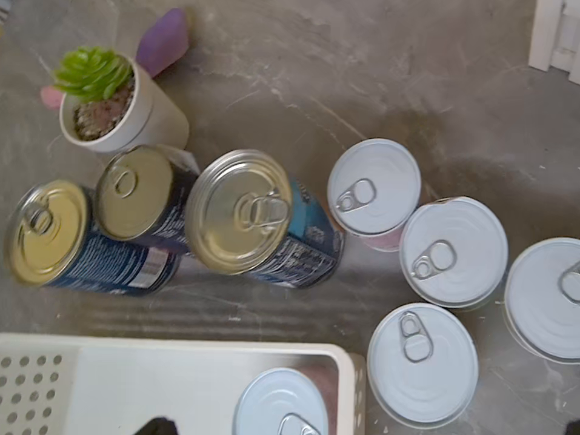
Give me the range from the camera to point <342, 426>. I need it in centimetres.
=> 26.3 centimetres
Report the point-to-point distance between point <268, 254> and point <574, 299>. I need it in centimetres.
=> 20.4 centimetres
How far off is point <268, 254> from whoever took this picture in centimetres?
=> 28.3 centimetres
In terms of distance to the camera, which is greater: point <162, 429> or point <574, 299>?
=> Point <574, 299>
